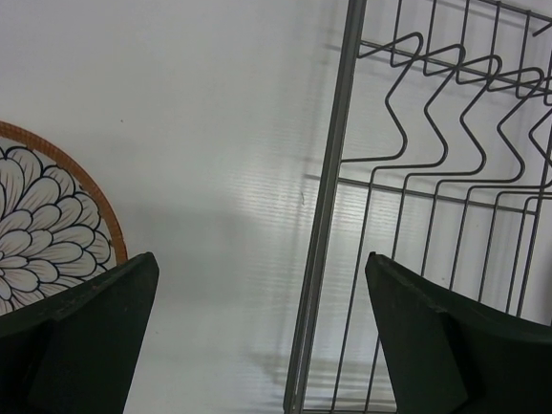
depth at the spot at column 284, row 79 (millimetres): 307
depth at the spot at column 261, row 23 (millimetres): 301
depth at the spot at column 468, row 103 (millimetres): 340
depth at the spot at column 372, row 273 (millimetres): 136
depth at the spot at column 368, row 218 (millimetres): 325
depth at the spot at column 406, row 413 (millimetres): 103
